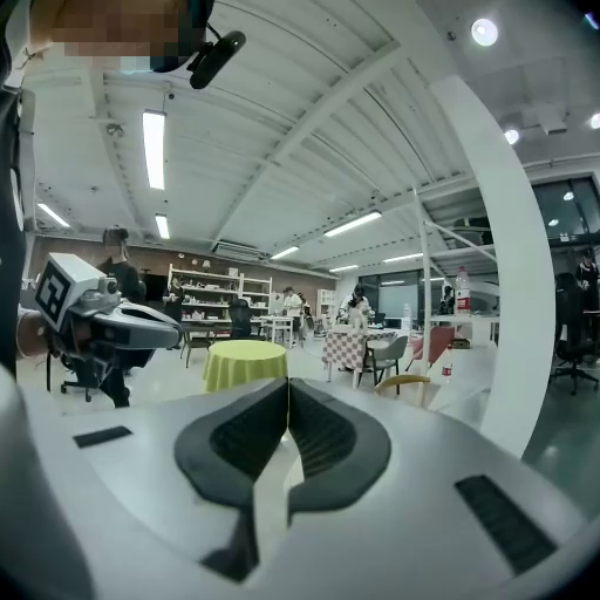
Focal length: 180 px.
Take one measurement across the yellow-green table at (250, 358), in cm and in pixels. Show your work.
Real size ≈ 60.1 cm
Opposite edges: (204, 368), (285, 352)
Size in pixels = √((285 − 204)² + (368 − 352)²) = 83 px
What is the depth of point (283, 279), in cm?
535.8
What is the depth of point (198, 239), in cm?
433.3
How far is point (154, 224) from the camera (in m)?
3.434
